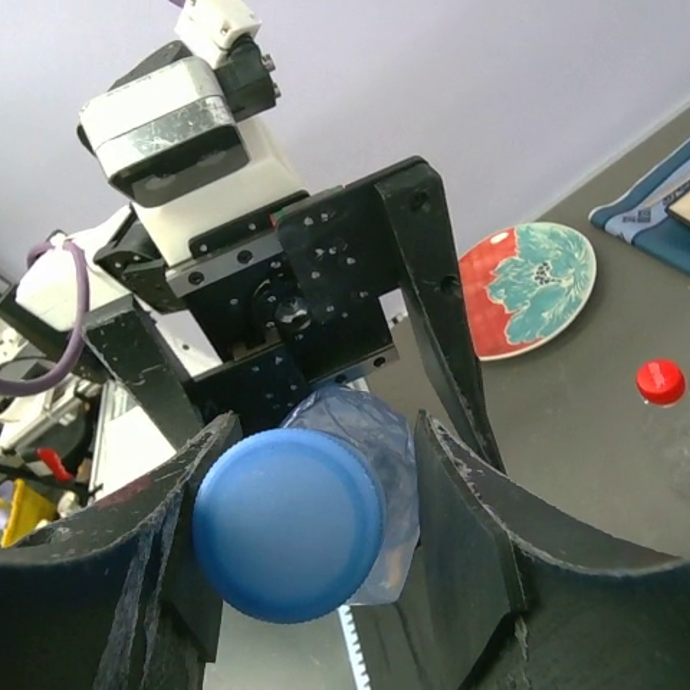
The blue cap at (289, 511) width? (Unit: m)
0.032 meters

